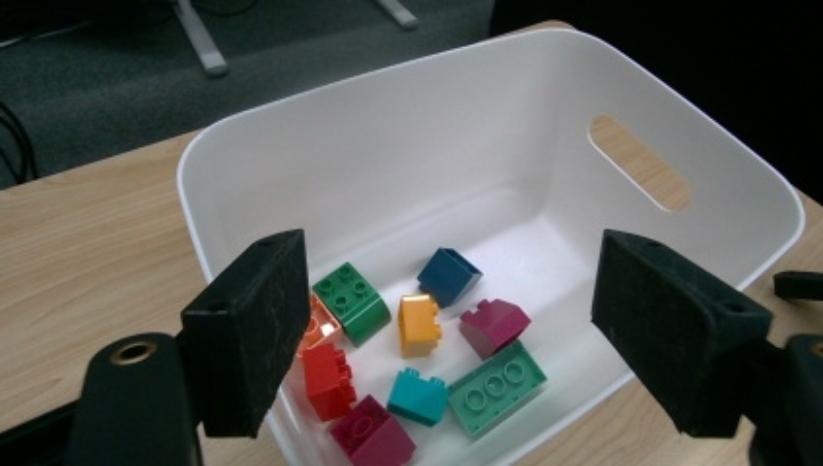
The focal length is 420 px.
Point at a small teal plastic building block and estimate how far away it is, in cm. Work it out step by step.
Location: (418, 399)
Edges: (392, 387), (445, 406)
Apparent size = √((445 − 392)² + (406 − 387)²) = 56 px
Real size ≈ 3.2 cm
Distance = focal length × real size / apparent size = 420 × 3.2 / 56 = 24.0 cm
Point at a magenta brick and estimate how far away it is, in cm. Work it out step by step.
Location: (492, 325)
Edges: (469, 340), (517, 307)
Apparent size = √((517 − 469)² + (340 − 307)²) = 58 px
Real size ≈ 3.9 cm
Distance = focal length × real size / apparent size = 420 × 3.9 / 58 = 28.2 cm
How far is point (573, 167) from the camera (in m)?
0.320
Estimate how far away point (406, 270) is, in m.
0.319
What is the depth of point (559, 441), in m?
0.269
